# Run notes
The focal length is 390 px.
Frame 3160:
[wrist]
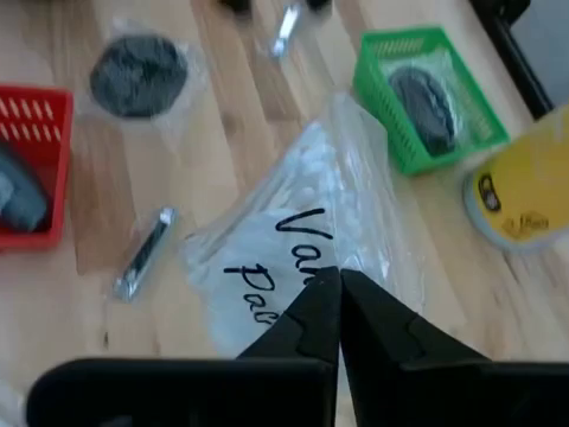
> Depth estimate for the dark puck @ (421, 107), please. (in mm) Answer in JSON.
{"answer_mm": 375}
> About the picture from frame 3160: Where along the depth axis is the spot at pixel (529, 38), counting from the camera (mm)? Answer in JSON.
{"answer_mm": 2142}
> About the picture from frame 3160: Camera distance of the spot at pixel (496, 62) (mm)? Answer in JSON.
{"answer_mm": 507}
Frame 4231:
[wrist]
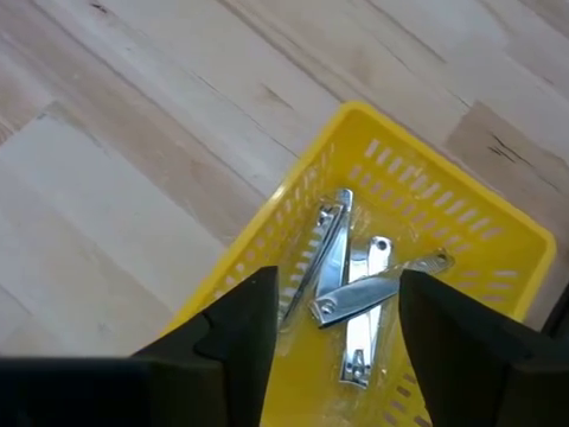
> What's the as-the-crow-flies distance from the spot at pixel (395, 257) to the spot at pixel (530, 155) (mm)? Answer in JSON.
{"answer_mm": 117}
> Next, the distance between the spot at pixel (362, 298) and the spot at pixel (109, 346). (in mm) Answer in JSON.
{"answer_mm": 128}
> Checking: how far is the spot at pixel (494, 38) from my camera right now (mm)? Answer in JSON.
{"answer_mm": 255}
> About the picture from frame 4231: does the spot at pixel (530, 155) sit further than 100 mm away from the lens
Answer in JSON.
{"answer": true}
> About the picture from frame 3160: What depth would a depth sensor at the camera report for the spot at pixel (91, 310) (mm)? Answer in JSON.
{"answer_mm": 281}
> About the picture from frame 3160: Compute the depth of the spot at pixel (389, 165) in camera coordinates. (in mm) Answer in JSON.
{"answer_mm": 396}
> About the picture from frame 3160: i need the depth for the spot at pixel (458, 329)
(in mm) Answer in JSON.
{"answer_mm": 345}
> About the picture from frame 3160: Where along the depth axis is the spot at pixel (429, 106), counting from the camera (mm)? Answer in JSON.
{"answer_mm": 378}
